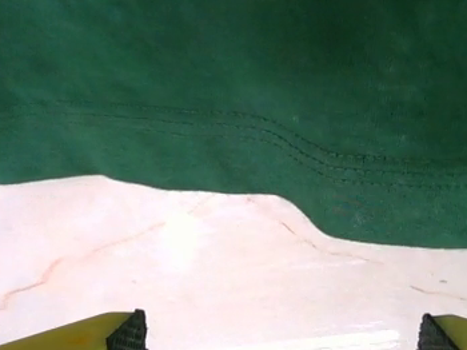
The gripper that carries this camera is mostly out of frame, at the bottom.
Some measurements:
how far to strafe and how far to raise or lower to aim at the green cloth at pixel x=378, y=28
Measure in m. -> Right 0.021 metres, up 0.044 metres
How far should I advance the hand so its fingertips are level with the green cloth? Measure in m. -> About 0.050 metres
